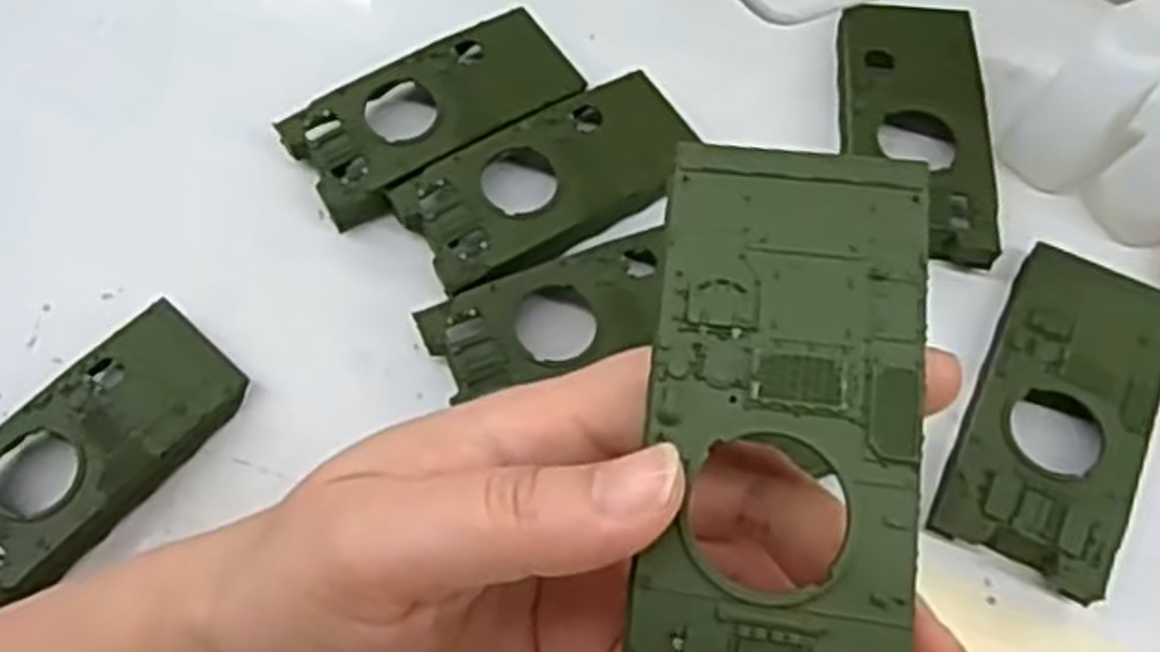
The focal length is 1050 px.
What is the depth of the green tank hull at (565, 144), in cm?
36.5
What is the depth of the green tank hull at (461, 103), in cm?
38.3
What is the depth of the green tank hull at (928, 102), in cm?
36.8
